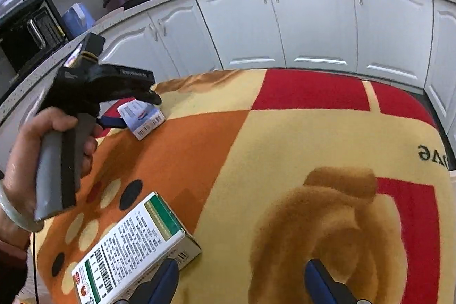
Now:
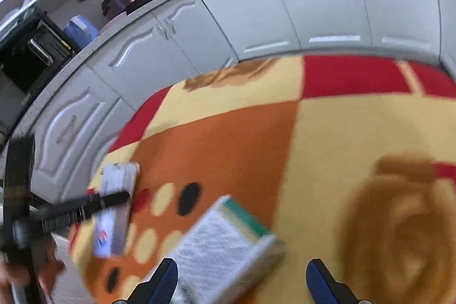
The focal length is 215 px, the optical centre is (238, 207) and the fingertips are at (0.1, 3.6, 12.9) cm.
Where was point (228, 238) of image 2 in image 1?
[147, 231]
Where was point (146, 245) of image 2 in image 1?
[89, 234]
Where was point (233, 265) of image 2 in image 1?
[145, 256]
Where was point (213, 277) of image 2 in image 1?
[129, 265]
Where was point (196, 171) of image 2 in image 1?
[142, 170]
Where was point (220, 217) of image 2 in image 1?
[144, 211]
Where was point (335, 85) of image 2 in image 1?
[289, 98]
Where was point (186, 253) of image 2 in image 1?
[112, 241]
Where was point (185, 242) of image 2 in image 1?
[114, 232]
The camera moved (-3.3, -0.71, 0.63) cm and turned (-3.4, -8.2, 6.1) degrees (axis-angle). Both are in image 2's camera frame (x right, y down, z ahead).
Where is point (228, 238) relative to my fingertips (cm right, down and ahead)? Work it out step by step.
Match in image 1: (147, 231)
Lens distortion: too large to triangulate
Estimated depth ≈ 13.4 cm
Right of the camera = (x - centre x) × depth / focal length = (228 - 238) × 13.4 / 215 = -0.6 cm
Down from the camera = (y - centre y) × depth / focal length = (238 - 207) × 13.4 / 215 = 1.9 cm
From the fingertips = (right, down, depth) - fingertips = (-0.6, 1.9, 13.4) - (0.1, 3.6, 12.9) = (-0.7, -1.7, 0.5) cm
Between the fingers? maybe
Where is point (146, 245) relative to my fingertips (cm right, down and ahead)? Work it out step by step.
Match in image 1: (89, 234)
Lens distortion: too large to triangulate
Estimated depth ≈ 20.2 cm
Right of the camera ≈ -9.4 cm
Down from the camera ≈ 3.9 cm
From the fingertips = (right, down, depth) - fingertips = (-9.4, 3.9, 20.2) - (0.1, 3.6, 12.9) = (-9.5, 0.3, 7.3) cm
Between the fingers? no
